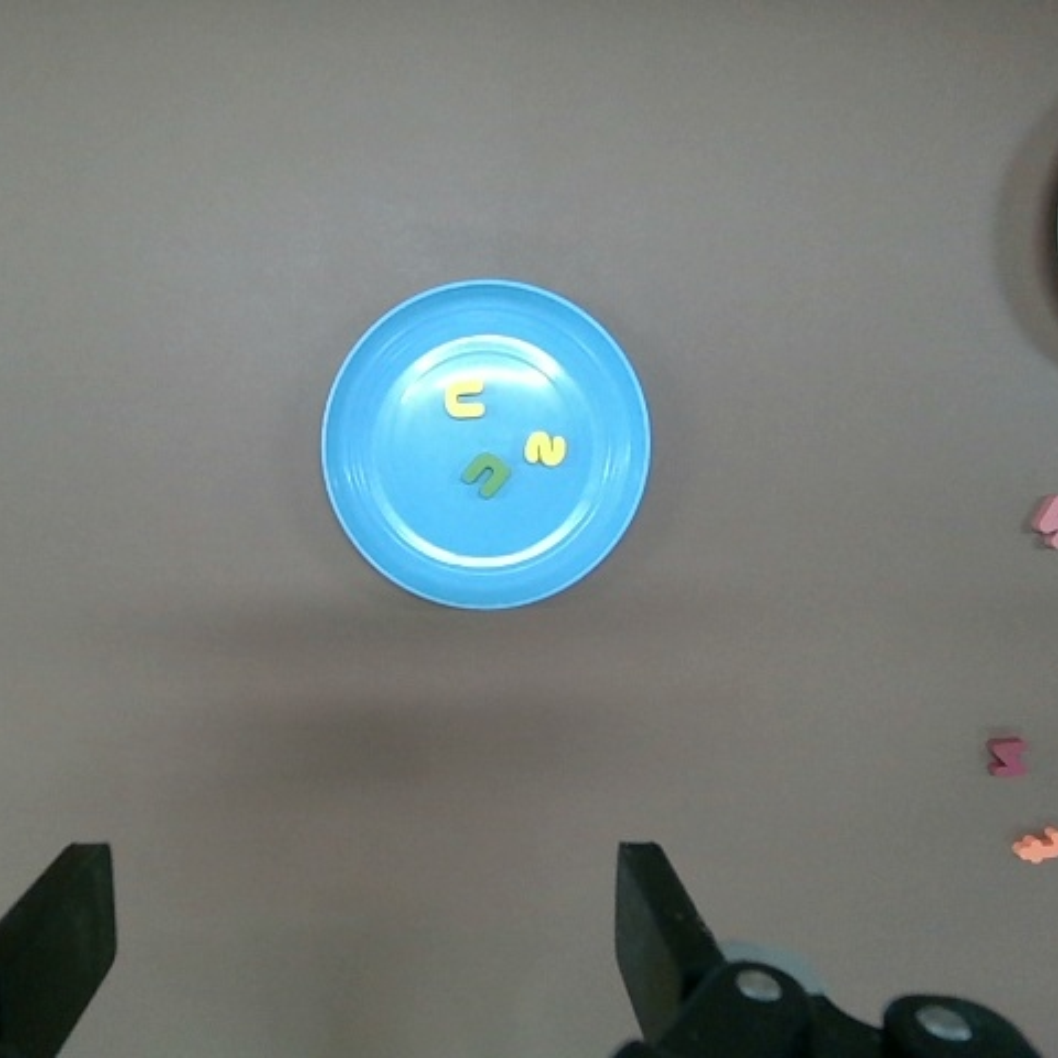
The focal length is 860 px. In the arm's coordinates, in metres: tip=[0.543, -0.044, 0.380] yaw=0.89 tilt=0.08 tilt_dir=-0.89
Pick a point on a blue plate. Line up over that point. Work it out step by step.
Blue plate: pixel (486, 430)
Spot straight below the gripper: (414, 540)
Gap right in the image ≈ 0.045 m
Gap up in the image ≈ 0.067 m
Image right, in the arm's axes = (cos(yaw), sin(yaw)) = (cos(0.89), sin(0.89)) = (0.629, 0.777)
Image up, in the arm's axes = (-sin(yaw), cos(yaw)) = (-0.777, 0.629)
Move = gap right × image right + gap up × image up = 0.045 × (0.629, 0.777) + 0.067 × (-0.777, 0.629) = (-0.024, 0.077) m
Target = tip + move = (0.543, -0.044) + (-0.024, 0.077) = (0.519, 0.033) m
Length of the move = √((-0.024)² + 0.077²) = 0.081 m
Already lined up (within 0.02 m)? 0.081 ≥ 0.02, so no
